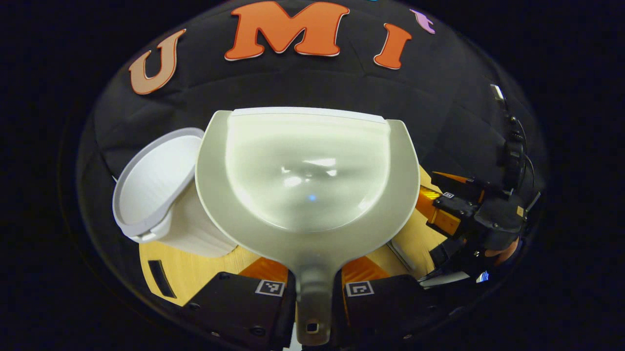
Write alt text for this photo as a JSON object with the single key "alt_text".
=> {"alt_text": "Fisheye view from a gripper with a pale scoop-shaped object in front, a white container to the left and colourful letters on a dark cloth behind."}
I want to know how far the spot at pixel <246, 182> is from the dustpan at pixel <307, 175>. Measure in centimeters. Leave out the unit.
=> 6.4
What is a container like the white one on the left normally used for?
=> It is normally used for holding things, such as rubbish or small items.
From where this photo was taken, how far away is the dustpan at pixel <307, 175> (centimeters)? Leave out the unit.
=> 15.9
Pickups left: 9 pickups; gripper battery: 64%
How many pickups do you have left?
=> You asked about pickups, and I have 9 left.
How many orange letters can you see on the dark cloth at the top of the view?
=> There are three letters in orange shades: a U, an M and an I.
